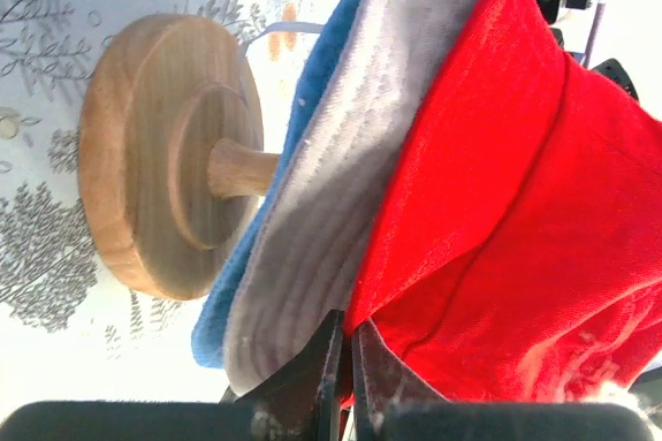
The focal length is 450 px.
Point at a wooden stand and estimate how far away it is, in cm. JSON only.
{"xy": [175, 173], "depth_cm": 21.1}
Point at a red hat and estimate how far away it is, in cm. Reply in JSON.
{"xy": [546, 243], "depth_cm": 17.3}
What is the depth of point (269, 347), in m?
0.152
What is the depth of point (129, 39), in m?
0.189
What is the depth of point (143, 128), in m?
0.191
